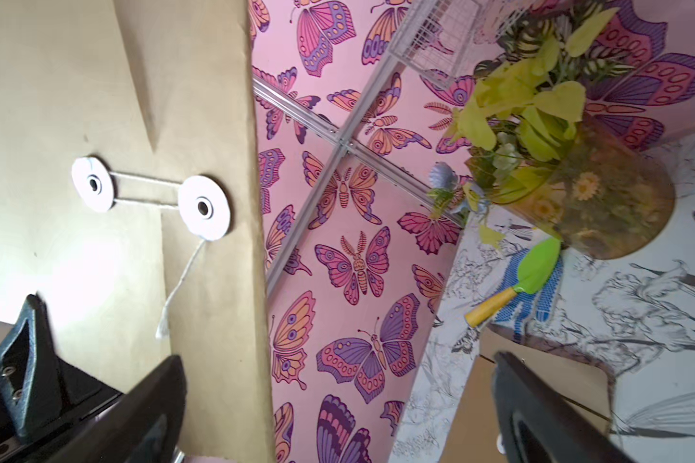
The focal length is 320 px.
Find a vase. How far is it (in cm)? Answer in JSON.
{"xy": [602, 203], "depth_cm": 40.4}
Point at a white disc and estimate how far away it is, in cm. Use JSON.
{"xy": [202, 197], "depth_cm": 11.3}
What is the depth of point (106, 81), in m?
0.126
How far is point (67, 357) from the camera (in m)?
0.204
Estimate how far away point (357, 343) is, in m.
0.802
